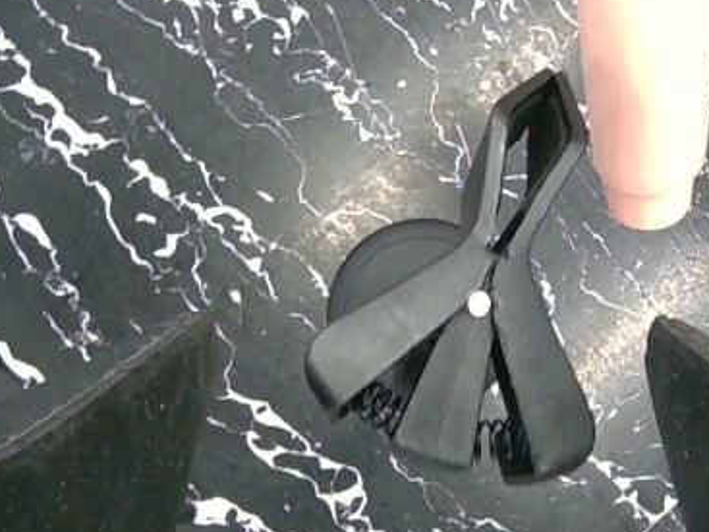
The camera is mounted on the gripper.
* **estimated depth of the point at (101, 302):** 18 inches
* **the point at (501, 72) depth value:** 17 inches
* **distance camera to the point at (255, 221):** 17 inches
* **the point at (134, 14) camera range:** 18 inches
* **distance from camera to the point at (147, 103):** 18 inches
